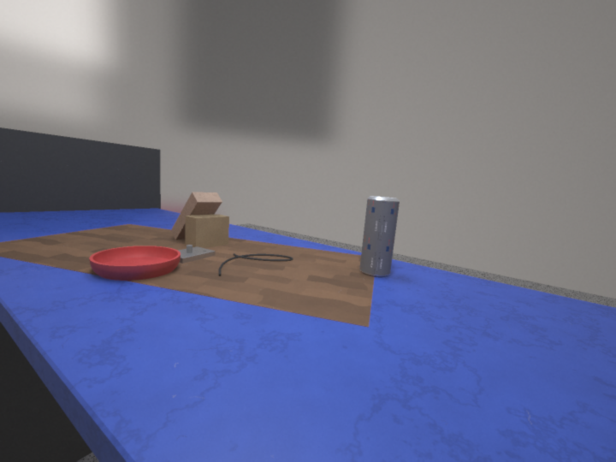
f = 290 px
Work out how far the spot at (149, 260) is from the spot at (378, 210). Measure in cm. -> 37.8
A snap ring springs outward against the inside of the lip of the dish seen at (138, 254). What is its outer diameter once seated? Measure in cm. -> 10.9
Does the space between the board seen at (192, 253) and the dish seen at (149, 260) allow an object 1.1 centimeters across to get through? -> no
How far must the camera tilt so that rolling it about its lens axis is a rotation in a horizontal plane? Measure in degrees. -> 80
